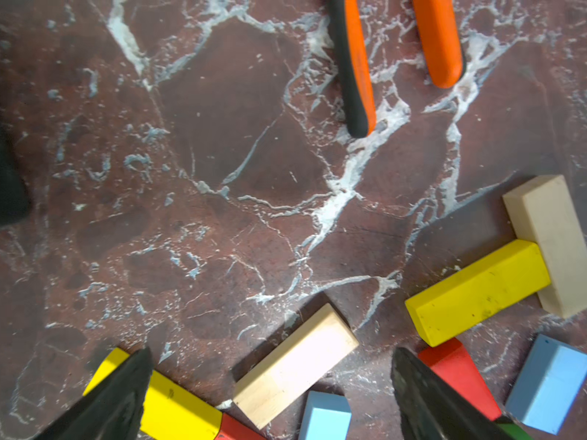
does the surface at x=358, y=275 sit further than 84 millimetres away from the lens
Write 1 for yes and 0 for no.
1
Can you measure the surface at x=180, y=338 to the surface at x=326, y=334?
about 103 millimetres
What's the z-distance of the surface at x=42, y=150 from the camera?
about 144 millimetres
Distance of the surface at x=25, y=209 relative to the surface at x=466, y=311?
about 295 millimetres
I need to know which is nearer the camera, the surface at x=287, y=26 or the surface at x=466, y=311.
the surface at x=287, y=26
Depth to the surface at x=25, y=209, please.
about 140 millimetres
